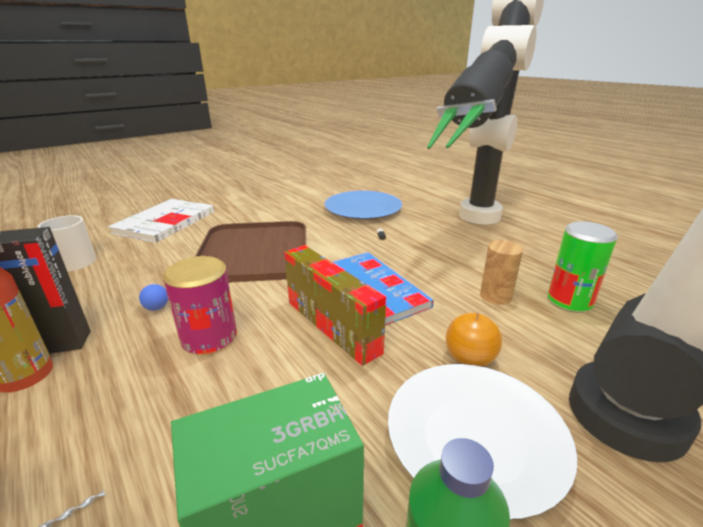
- depth reading for pixel x=80, y=299 (cm): 63.9
- the can located at x=581, y=265 depth estimate (cm): 56.5
- the plate located at x=363, y=204 to the cylinder located at x=501, y=271 dist (cm): 47.4
- depth reading for the tray located at x=253, y=249 (cm): 78.6
- Euclidean distance pixel x=22, y=357 to pixel x=570, y=244 (cm): 70.3
- farther target (the cylinder located at x=501, y=271, the plate located at x=363, y=204): plate
